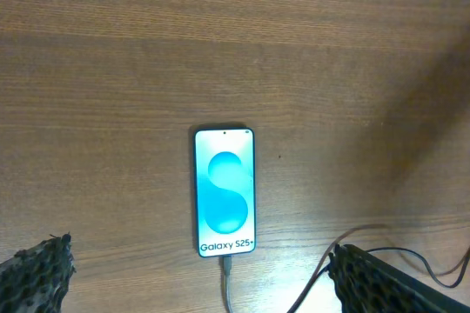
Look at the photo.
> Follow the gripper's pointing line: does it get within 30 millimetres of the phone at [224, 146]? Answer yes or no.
no
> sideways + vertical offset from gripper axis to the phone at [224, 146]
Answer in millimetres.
22 millimetres right, 67 millimetres down
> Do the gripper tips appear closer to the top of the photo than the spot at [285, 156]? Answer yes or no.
no
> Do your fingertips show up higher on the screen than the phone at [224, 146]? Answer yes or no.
no
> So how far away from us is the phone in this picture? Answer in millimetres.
342 millimetres
